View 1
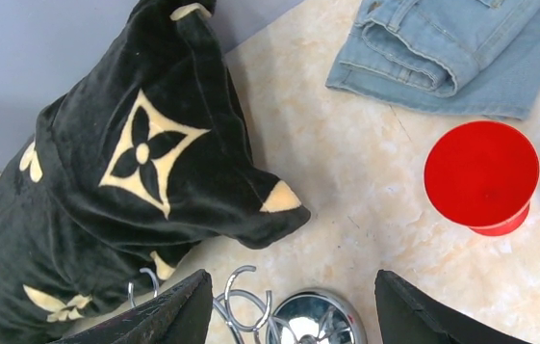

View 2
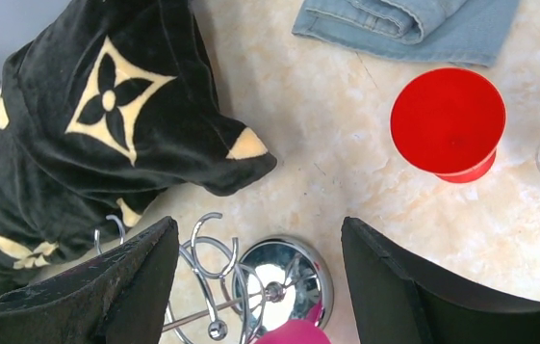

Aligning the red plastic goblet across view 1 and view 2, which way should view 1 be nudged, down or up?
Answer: Up.
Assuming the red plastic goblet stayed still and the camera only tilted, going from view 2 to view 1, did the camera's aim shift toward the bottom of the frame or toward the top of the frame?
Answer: Toward the top of the frame.
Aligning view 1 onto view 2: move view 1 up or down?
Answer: Up.
